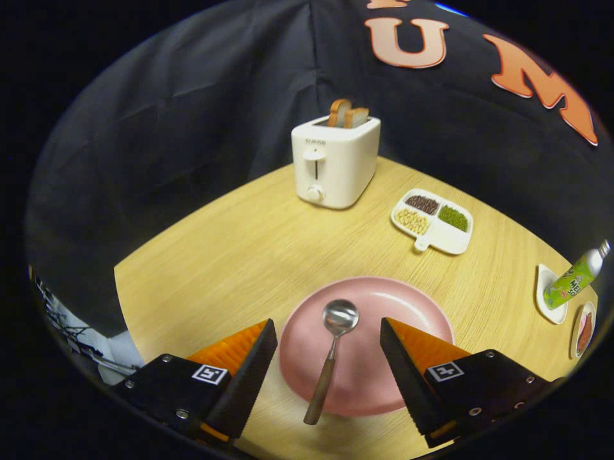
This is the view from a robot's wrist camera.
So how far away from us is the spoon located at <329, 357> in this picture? 19.2 centimetres
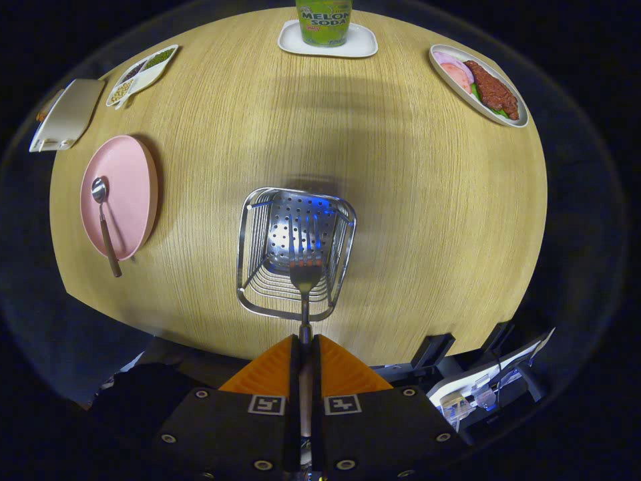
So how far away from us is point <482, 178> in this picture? 21.5 centimetres
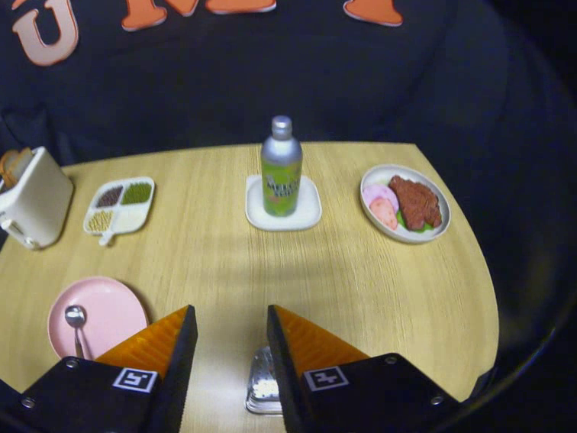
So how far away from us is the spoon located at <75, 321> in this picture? 25.9 centimetres
